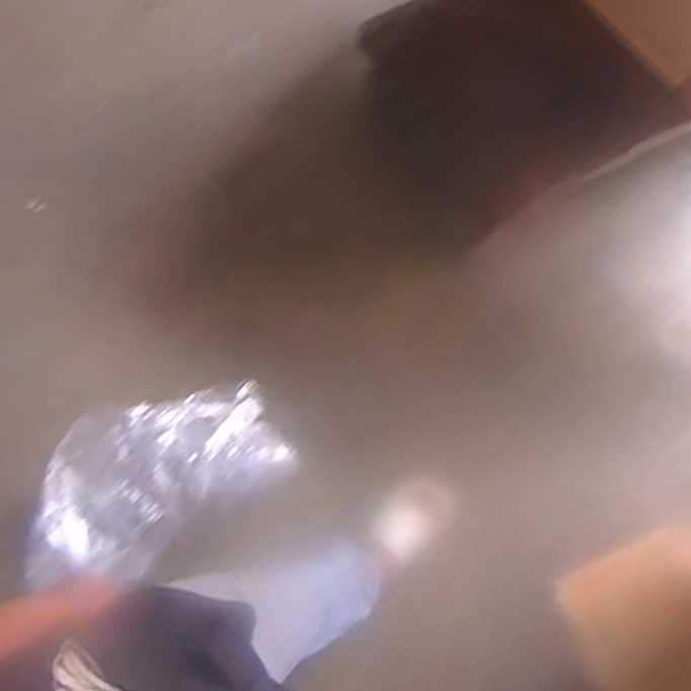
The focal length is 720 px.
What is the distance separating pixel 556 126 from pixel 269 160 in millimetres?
715

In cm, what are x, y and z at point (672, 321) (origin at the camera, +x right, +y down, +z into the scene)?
(76.9, -5.6, 169.0)

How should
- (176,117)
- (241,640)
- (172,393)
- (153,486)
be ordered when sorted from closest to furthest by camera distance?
(241,640) → (153,486) → (172,393) → (176,117)

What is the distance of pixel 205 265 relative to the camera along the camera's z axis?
5.838 feet

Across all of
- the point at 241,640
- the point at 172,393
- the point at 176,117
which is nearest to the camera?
the point at 241,640

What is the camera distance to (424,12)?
6.013 feet

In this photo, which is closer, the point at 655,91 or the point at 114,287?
the point at 655,91

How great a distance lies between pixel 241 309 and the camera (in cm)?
174.1

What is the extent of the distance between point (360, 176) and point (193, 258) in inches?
18.38

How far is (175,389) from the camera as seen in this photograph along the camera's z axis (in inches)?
66.54

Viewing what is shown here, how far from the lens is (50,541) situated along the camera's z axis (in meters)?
1.430

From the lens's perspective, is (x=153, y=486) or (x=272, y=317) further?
(x=272, y=317)

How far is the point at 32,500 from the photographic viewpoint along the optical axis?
146.9cm

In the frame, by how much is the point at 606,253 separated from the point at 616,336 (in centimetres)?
20.2

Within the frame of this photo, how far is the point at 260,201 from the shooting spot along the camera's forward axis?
1.816 meters

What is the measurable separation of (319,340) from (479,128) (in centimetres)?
65.5

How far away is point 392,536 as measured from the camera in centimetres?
166.4

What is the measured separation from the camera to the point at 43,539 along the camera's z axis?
1428 millimetres

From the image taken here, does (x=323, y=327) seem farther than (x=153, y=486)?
Yes

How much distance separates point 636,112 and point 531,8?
0.366 meters

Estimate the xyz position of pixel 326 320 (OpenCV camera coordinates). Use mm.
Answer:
(-46, -60, 1745)

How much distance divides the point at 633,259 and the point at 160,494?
1219 millimetres

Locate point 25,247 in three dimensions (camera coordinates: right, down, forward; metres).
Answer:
(-0.836, -0.256, 1.877)
